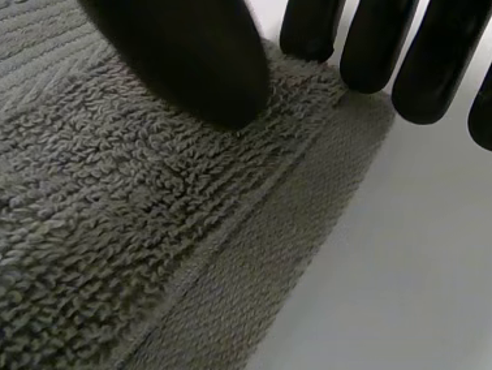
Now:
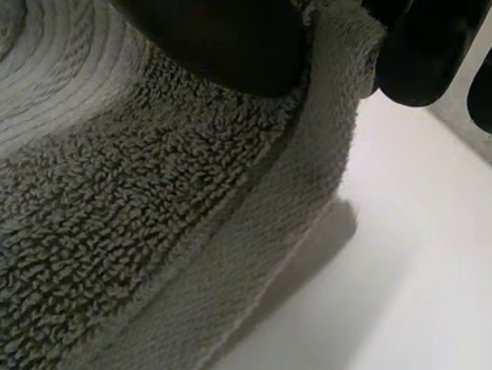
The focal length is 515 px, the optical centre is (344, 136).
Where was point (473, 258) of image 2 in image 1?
out of view
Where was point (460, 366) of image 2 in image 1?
out of view
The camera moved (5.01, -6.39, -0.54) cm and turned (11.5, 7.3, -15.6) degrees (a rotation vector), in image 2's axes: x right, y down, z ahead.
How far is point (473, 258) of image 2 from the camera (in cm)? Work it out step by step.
Match in image 1: out of view, so can't triangulate
Estimated depth: about 36.1 cm
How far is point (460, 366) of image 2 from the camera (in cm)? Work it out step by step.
Match in image 1: out of view, so can't triangulate
Estimated depth: about 26.3 cm
